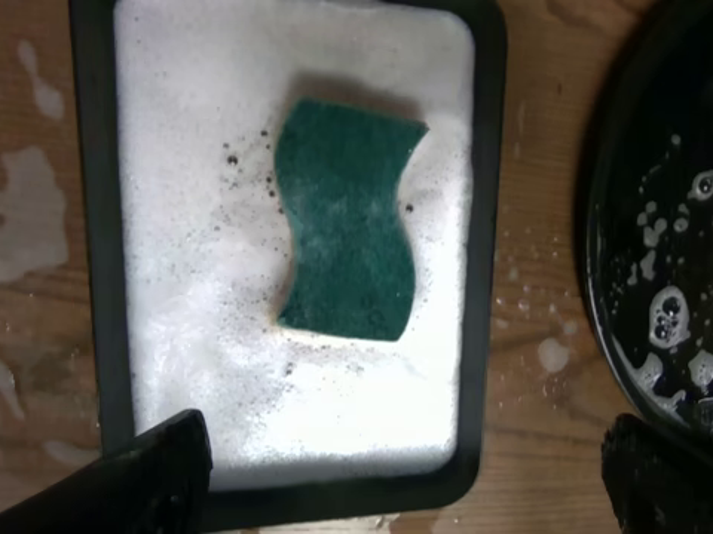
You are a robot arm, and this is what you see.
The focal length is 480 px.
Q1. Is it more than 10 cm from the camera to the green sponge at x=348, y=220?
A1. Yes

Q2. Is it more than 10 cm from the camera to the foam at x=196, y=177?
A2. Yes

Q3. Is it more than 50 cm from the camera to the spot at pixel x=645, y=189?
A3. No

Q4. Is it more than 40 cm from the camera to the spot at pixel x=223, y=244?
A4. No

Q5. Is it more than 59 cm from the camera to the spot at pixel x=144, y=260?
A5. No

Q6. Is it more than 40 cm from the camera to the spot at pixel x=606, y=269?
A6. No

